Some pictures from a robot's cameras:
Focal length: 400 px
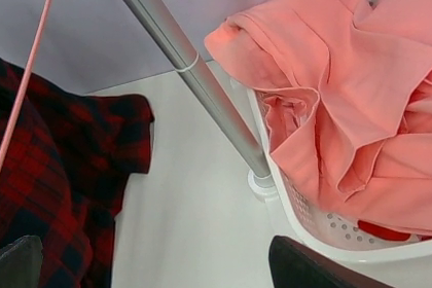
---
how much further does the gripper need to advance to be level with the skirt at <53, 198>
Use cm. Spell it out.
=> twenty-two centimetres
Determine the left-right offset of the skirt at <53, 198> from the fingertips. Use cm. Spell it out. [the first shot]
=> left twelve centimetres
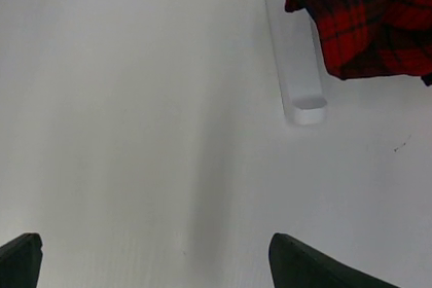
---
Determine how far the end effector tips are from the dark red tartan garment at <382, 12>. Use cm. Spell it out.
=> twenty-one centimetres
